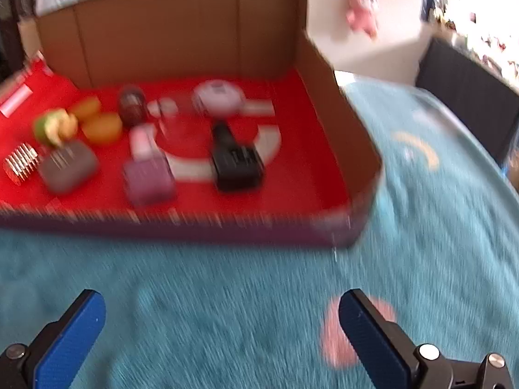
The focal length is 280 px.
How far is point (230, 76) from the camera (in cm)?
33.1
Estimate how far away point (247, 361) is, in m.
0.12
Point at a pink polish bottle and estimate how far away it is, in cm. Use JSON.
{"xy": [149, 179], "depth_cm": 18.4}
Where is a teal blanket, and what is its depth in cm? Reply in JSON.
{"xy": [206, 383], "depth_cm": 11.8}
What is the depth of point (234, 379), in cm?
11.9
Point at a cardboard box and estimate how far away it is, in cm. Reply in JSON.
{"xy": [206, 28], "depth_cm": 28.5}
